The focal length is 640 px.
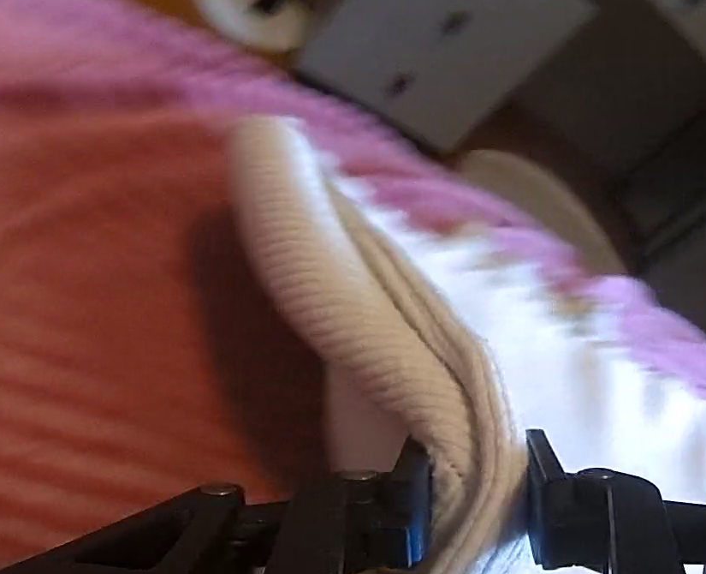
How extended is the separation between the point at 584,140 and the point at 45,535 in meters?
1.786

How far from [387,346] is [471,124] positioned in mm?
1240

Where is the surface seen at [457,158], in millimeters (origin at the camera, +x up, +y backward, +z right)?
(305, -1484, 241)

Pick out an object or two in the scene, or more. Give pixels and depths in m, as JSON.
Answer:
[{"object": "bedspread", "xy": [1, 257], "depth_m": 0.198}]

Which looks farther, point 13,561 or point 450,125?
point 450,125

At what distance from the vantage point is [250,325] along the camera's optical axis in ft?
0.808

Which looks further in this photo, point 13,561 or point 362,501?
point 13,561

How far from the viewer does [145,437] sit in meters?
0.198

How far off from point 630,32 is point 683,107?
336mm

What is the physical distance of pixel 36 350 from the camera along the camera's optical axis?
0.192m

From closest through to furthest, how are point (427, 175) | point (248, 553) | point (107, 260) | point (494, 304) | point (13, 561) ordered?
point (248, 553), point (13, 561), point (107, 260), point (494, 304), point (427, 175)

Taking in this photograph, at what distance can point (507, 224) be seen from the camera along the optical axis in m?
0.427

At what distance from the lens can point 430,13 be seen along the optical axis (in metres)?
1.121

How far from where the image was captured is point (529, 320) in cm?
35.7

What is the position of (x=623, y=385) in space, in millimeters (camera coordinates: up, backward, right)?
(-62, -377, 169)

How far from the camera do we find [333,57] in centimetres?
121.2

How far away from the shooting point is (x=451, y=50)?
1.180 meters

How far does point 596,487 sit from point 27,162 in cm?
22.0
